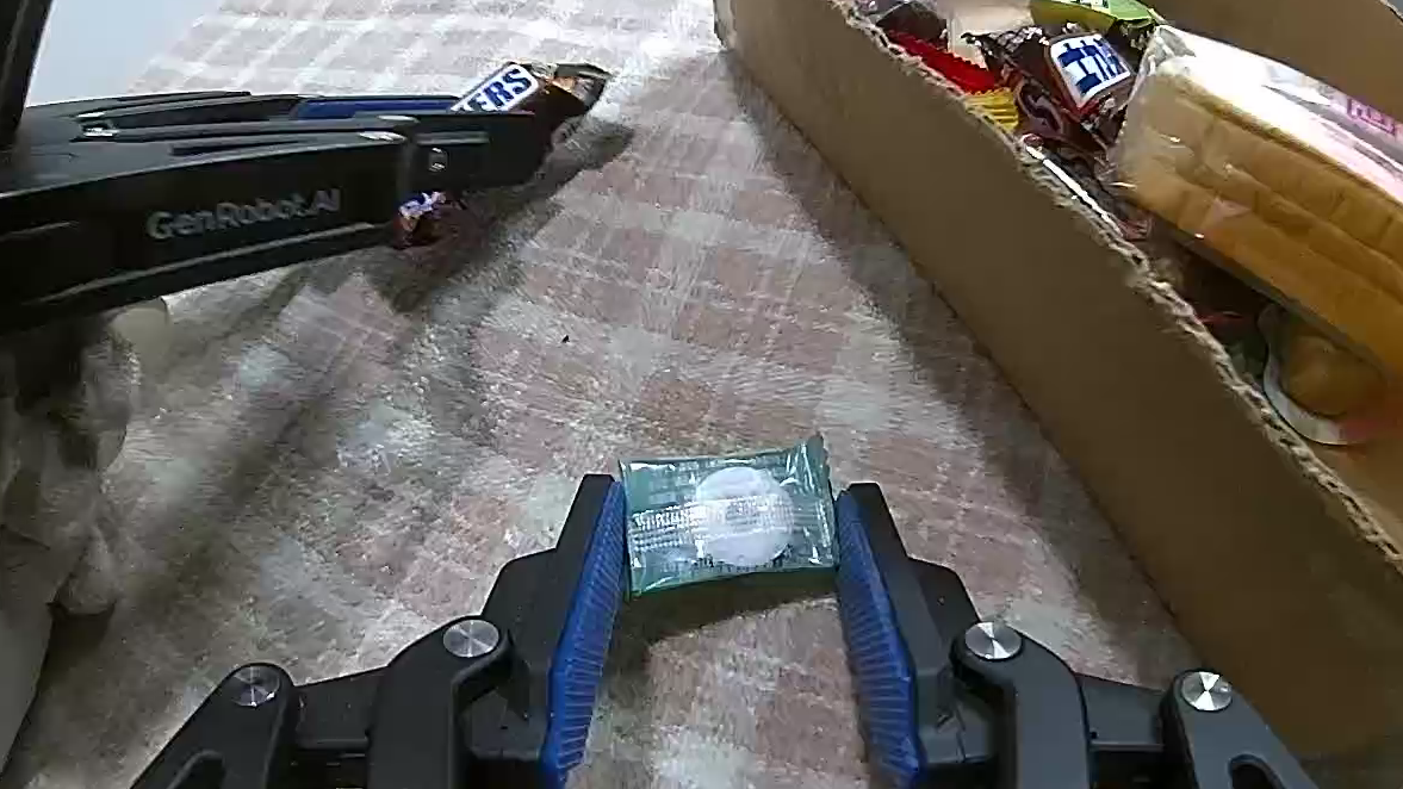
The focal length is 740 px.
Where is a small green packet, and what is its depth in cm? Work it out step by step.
Pixel: (714, 516)
Edge pixels: (719, 456), (735, 576)
Apparent size = √((735 - 719)² + (576 - 456)²) = 121 px
Real size ≈ 2.1 cm
Distance from the camera = focal length × real size / apparent size = 740 × 2.1 / 121 = 12.8 cm
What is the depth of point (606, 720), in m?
0.11
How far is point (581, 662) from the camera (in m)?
0.08
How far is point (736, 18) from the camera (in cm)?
19.6
